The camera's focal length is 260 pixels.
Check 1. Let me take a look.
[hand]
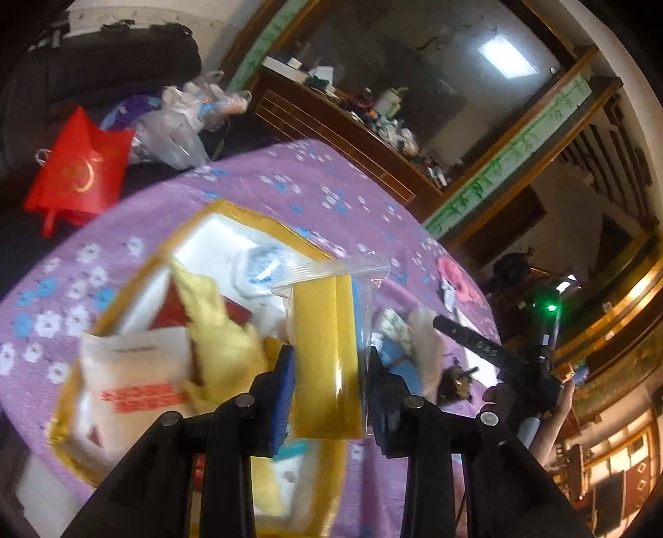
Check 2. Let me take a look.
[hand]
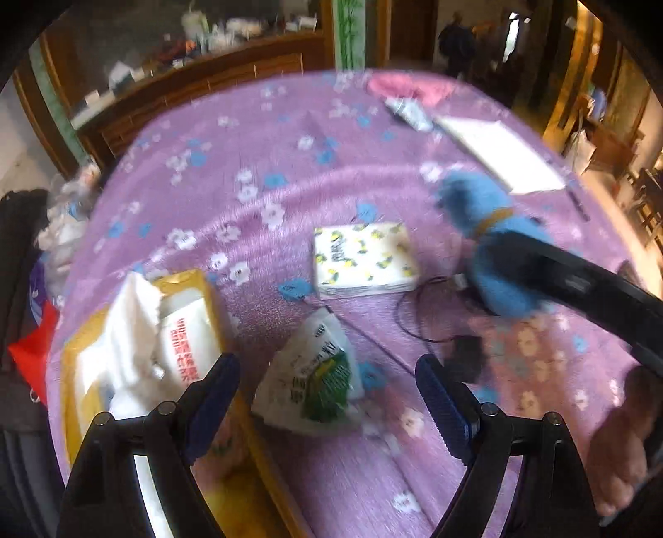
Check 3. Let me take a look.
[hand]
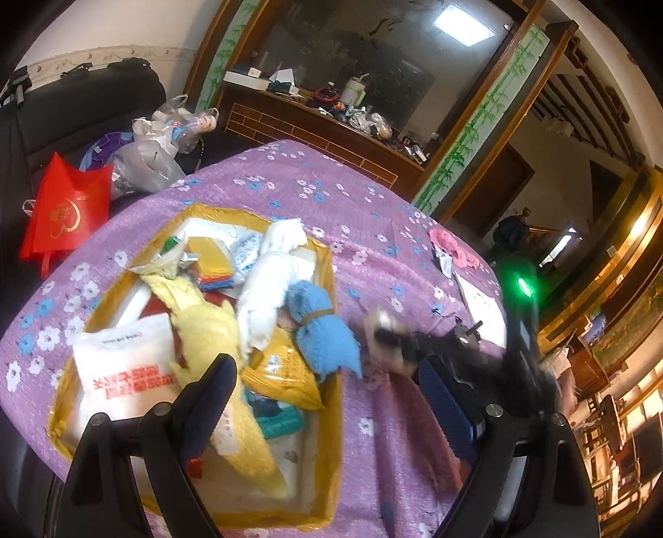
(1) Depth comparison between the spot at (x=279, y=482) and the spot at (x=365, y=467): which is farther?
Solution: the spot at (x=365, y=467)
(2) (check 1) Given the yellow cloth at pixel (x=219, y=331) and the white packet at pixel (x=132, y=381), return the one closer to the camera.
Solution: the white packet
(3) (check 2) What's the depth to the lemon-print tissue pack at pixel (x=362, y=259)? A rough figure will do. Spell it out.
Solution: one hundred seventy-eight millimetres
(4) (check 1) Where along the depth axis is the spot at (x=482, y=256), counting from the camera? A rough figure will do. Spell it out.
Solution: four thousand one hundred thirty-four millimetres
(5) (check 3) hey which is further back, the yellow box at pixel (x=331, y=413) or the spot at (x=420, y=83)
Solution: the spot at (x=420, y=83)
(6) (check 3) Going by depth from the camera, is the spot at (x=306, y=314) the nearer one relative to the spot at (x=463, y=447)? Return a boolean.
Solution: false
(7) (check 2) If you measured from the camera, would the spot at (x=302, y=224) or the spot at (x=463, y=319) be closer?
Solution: the spot at (x=463, y=319)
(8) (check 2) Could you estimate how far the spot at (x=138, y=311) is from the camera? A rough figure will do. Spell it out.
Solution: one hundred thirty-six millimetres
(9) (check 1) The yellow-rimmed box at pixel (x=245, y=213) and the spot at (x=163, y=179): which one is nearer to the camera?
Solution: the yellow-rimmed box at pixel (x=245, y=213)
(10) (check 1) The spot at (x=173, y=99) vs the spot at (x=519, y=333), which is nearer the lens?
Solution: the spot at (x=173, y=99)
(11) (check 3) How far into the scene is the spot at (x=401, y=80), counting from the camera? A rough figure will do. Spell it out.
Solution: one thousand fifteen millimetres
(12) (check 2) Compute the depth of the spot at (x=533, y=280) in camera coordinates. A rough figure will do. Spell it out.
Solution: seventy-five millimetres
